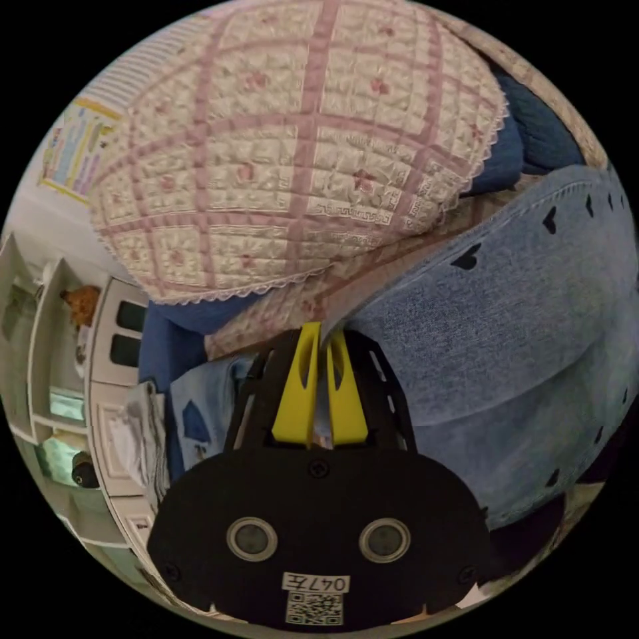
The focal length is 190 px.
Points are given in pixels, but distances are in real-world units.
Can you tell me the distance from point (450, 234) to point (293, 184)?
306 mm

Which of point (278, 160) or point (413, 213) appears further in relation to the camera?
point (413, 213)

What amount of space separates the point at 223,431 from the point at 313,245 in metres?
0.37

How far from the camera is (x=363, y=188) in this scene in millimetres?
242

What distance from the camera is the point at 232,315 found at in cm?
50.3

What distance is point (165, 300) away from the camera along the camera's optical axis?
411mm

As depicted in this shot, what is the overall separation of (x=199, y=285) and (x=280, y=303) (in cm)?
20.6

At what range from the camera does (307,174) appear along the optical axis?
22.6 centimetres

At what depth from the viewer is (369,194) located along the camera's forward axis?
251mm

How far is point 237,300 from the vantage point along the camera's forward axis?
0.42 metres

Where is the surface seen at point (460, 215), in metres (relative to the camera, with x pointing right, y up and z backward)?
(0.297, 0.234, -0.290)

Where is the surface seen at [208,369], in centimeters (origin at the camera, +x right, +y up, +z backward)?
(-23.4, -9.1, -34.0)

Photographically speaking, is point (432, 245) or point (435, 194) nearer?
point (435, 194)

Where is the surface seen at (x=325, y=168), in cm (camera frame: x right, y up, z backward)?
(0.6, 23.2, -21.9)

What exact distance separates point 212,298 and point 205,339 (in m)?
0.33

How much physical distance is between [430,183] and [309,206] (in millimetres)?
209

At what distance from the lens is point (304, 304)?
0.43 m

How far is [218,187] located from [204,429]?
1.498 ft

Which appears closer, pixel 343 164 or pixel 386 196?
pixel 343 164

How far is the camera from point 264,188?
242 mm

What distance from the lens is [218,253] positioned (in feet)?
1.06
